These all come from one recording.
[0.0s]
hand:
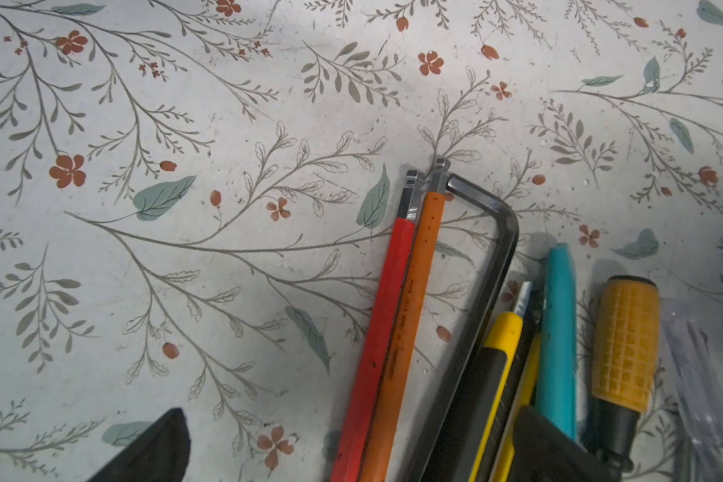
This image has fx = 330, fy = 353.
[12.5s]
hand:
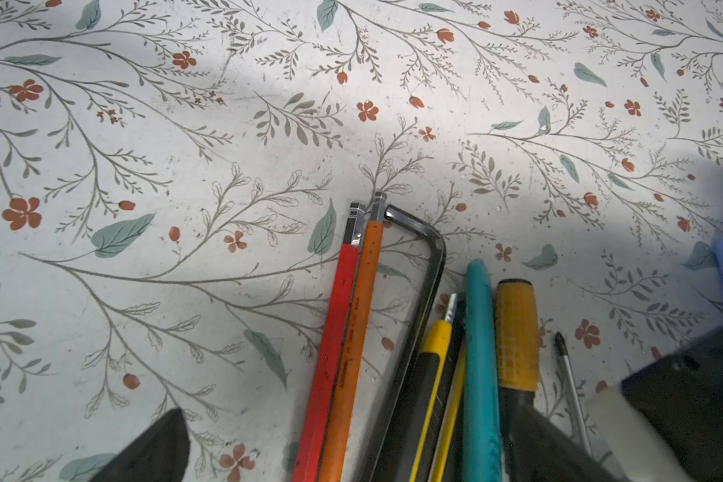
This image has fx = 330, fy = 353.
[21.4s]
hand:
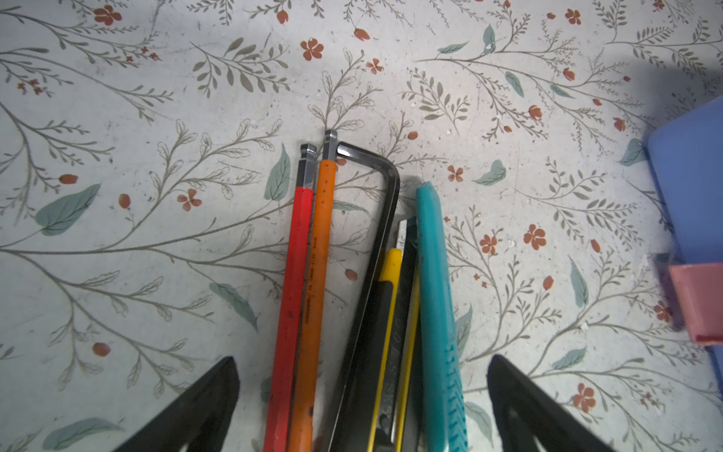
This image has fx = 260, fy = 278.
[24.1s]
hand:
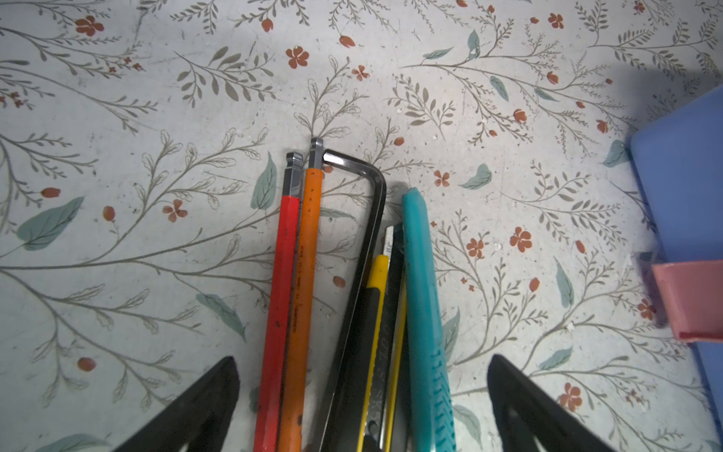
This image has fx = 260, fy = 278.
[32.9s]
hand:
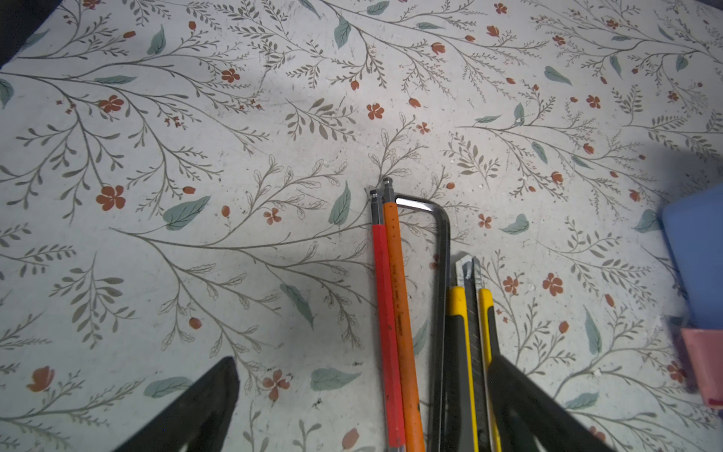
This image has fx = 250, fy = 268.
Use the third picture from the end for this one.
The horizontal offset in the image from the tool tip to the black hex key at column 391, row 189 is two centimetres right.
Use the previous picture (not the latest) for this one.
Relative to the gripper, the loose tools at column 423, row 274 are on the right.
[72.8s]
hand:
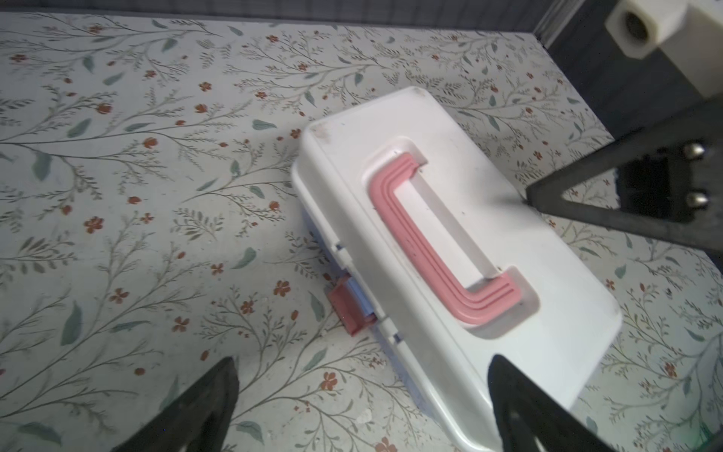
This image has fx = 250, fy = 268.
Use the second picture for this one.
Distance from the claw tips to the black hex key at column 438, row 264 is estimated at thirteen centimetres.
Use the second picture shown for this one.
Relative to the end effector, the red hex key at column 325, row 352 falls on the left.
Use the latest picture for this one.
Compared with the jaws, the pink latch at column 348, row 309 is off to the left.
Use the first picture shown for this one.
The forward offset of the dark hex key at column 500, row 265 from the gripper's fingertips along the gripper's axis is eight centimetres.
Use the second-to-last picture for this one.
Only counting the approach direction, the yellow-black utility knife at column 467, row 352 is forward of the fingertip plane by five centimetres.
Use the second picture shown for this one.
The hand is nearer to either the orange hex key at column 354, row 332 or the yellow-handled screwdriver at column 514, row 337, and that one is the orange hex key.
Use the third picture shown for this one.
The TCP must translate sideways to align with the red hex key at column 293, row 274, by four centimetres left.
